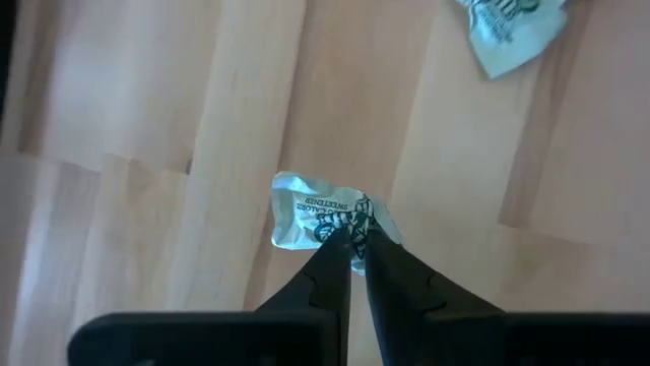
Guess how far the spot at (x=519, y=299) is from the lens.
Answer:
around 5 inches
Give me the range from the camera to the spot at (x=61, y=86).
Answer:
around 6 inches
At what distance from the camera does the spot at (x=118, y=153) appear?
Answer:
around 6 inches
I want to know how far the spot at (x=434, y=24) is from the camera.
Answer:
around 5 inches
Estimate the camera's range to the spot at (x=174, y=39).
Answer:
around 6 inches
Please report the distance between the lens and the spot at (x=117, y=34).
Answer:
around 6 inches
Give the depth of the spot at (x=358, y=343) relative to the camera.
Answer:
around 6 inches
